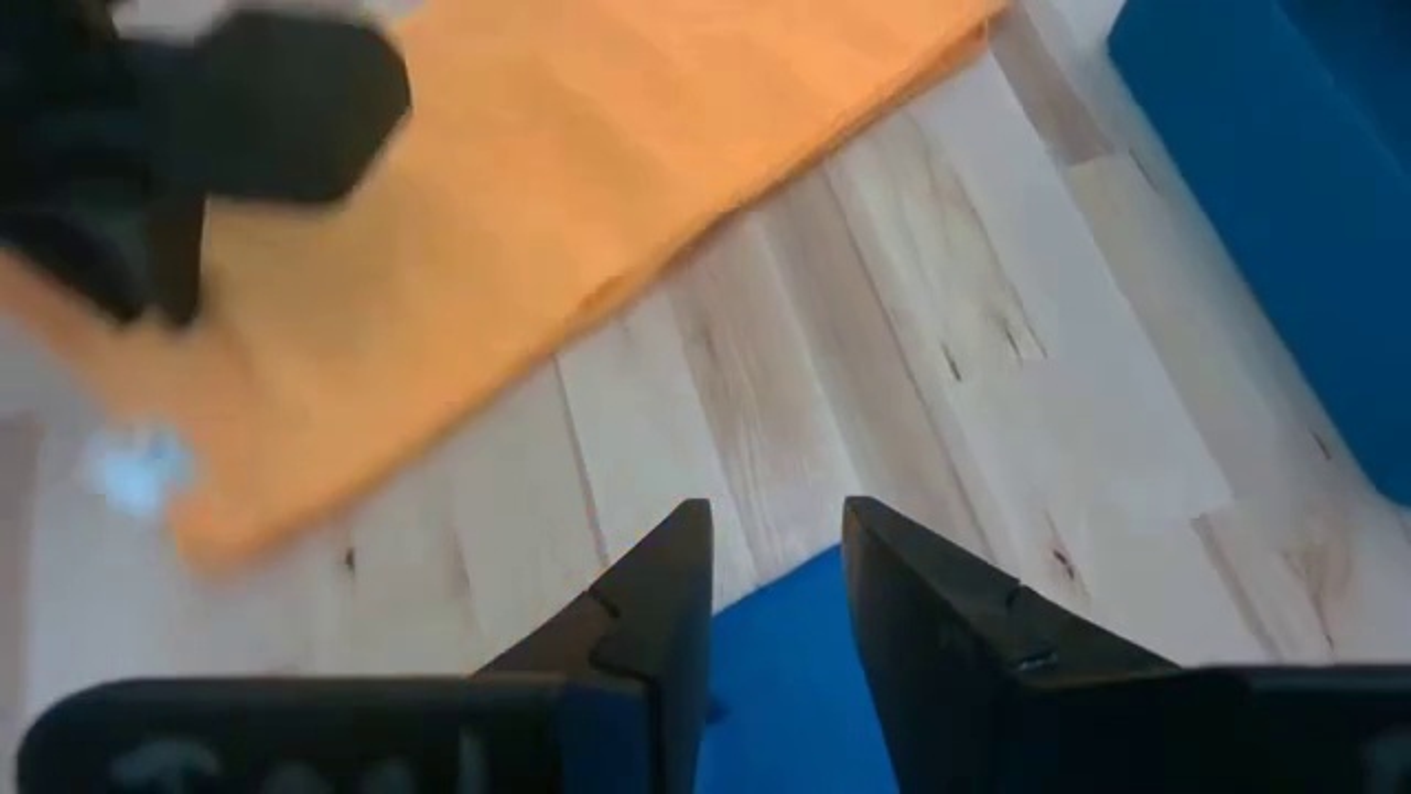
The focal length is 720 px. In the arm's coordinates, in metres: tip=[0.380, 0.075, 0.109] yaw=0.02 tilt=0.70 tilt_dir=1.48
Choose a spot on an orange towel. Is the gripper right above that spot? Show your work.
Orange towel: at (614, 113)
Spot straight below the gripper: (706, 584)
Gap right in the image ≈ -0.035 m
Gap up in the image ≈ 0.172 m
Image right, in the arm's axes = (cos(yaw), sin(yaw)) = (cos(0.02), sin(0.02)) = (1.000, 0.020)
Image up, in the arm's axes = (-sin(yaw), cos(yaw)) = (-0.020, 1.000)
Move = gap right * image right + gap up * image up = -0.035 * (1.000, 0.020) + 0.172 * (-0.020, 1.000) = (-0.038, 0.171) m
New position = tip + move = (0.380, 0.075) + (-0.038, 0.171) = (0.342, 0.246) m
Distance to move = sqrt((-0.038)^2 + 0.171^2) = 0.175 m
Lined up (within 0.02 m)? 0.175 >= 0.02, so no
